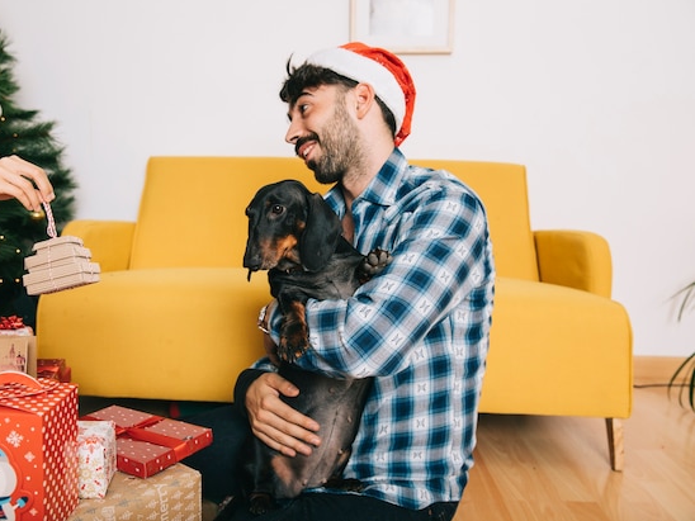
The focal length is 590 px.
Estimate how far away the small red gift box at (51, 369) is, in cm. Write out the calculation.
Edge pixels: (36, 370), (71, 370)
Actual span: about 9.1 cm
Span in the image = 71 - 36 = 35 px
Distance = focal length * actual span / span in the image = 590 * 9.1 / 35 = 153.4 cm
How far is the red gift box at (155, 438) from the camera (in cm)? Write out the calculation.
Edge pixels: (81, 418), (204, 448)
Actual span: about 25.0 cm
Span in the image = sqrt((204 - 81)^2 + (448 - 418)^2) = 127 px
Distance = focal length * actual span / span in the image = 590 * 25.0 / 127 = 116.1 cm
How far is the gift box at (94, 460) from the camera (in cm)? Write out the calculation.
Edge pixels: (96, 420), (97, 499)
Actual span: about 13.1 cm
Span in the image = sqrt((97 - 96)^2 + (499 - 420)^2) = 79 px
Distance = focal length * actual span / span in the image = 590 * 13.1 / 79 = 97.8 cm
